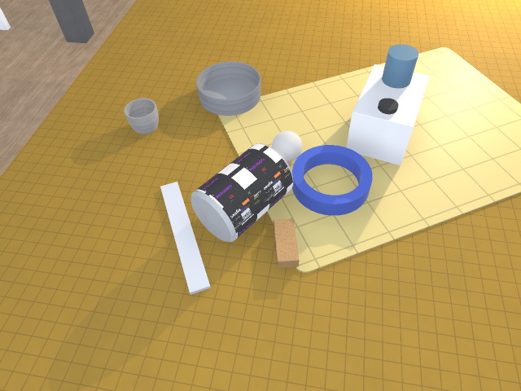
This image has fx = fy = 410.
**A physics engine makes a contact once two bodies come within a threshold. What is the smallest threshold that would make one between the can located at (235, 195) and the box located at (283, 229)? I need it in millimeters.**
13 mm

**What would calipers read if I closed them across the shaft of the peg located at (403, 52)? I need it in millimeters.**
39 mm

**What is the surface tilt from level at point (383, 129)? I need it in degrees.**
90°

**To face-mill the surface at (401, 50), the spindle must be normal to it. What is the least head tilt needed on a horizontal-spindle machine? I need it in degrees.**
90°

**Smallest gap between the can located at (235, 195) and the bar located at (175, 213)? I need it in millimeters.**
16 mm

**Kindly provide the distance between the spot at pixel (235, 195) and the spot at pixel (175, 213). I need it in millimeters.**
111 mm

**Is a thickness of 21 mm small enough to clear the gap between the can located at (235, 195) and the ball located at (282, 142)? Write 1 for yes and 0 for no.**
1

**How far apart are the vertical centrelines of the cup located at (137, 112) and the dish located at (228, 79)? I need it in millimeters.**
146 mm

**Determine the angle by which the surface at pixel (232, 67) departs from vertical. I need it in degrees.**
1°

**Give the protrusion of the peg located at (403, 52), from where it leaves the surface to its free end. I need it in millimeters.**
43 mm

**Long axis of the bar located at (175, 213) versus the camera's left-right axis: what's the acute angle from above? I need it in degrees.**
70°

